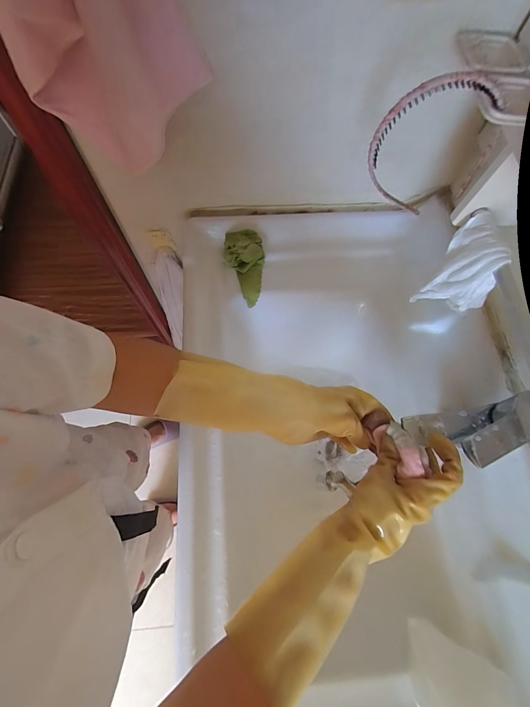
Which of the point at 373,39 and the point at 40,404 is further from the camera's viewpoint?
the point at 373,39

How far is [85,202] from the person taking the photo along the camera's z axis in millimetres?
495

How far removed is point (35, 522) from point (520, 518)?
1.736 feet

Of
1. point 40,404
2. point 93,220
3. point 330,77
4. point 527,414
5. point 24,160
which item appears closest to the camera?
point 40,404

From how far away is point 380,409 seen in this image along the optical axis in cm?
39.5

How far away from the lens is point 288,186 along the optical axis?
527 mm

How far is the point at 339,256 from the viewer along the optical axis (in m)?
0.591

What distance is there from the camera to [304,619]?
264 millimetres

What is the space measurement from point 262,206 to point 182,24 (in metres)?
0.248

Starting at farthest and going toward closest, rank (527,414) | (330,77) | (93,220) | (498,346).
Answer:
(93,220) > (498,346) > (330,77) > (527,414)

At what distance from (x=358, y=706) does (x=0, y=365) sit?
0.516 meters

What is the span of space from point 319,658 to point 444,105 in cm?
62.1

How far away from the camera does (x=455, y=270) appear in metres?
0.387

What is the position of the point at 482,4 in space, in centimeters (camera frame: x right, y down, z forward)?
(23.9, -38.3, 34.4)

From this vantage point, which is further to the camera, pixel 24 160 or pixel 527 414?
pixel 24 160

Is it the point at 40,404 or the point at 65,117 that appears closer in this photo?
the point at 40,404

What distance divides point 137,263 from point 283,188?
340 mm

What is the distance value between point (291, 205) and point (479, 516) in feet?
1.833

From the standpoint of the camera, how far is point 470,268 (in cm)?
36.8

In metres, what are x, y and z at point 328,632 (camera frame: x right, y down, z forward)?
(0.055, 0.242, 0.271)

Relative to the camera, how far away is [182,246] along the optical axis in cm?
58.3

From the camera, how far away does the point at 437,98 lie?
15.47 inches

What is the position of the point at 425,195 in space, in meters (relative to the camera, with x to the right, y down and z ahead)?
(0.284, -0.279, 0.555)
